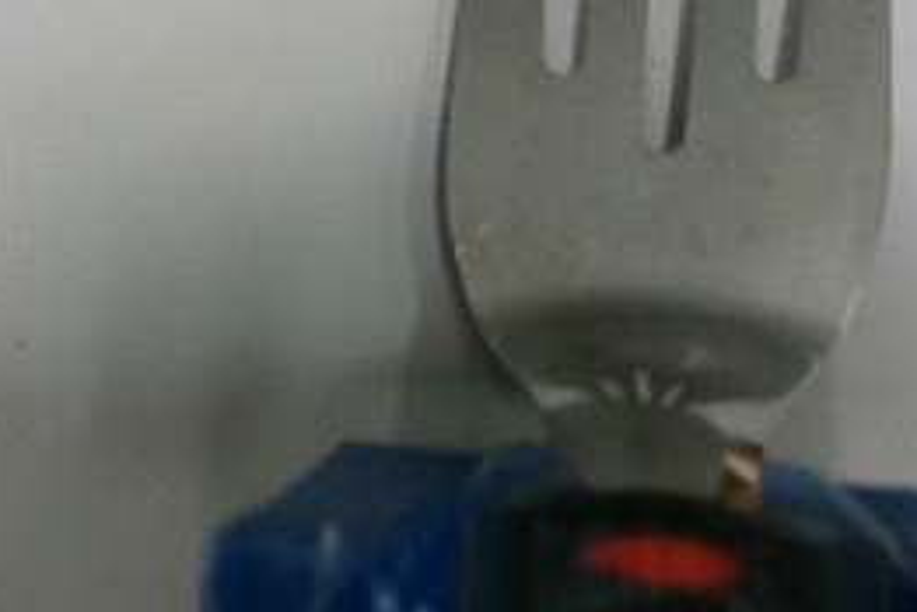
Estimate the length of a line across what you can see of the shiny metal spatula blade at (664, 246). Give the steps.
Physical size ≈ 3.8 cm
Opposite edges: (453, 246), (873, 246)
Size in the image = 873 - 453 = 420 px
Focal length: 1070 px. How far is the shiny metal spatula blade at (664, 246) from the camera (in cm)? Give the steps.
Distance from the camera = focal length × physical size / size in the image = 1070 × 3.8 / 420 = 9.7 cm
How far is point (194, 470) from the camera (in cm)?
10.5
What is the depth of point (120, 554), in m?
0.104
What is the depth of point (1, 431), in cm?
10.8
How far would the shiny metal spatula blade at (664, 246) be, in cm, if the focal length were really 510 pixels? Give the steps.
Distance from the camera = focal length × physical size / size in the image = 510 × 3.8 / 420 = 4.6 cm
